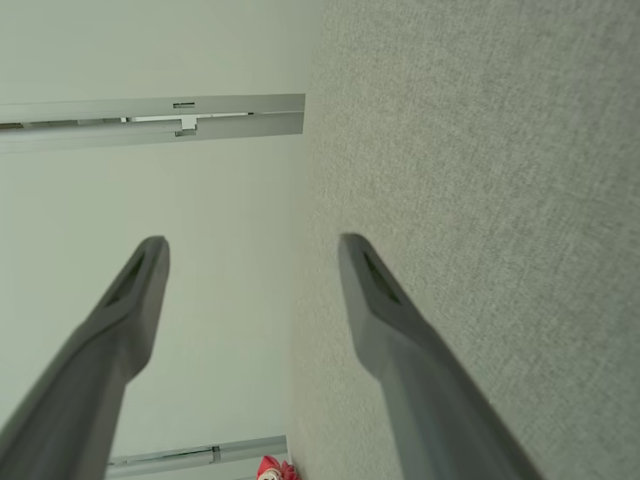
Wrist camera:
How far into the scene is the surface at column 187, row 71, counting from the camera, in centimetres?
64.9 cm.
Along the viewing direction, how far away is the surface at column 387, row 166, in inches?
9.5 in.
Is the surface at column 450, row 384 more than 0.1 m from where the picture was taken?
No.
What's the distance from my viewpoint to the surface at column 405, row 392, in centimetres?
7.6 cm.
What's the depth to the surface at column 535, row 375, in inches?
6.5 in.
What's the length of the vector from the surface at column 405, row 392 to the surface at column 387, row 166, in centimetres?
17.8 cm.
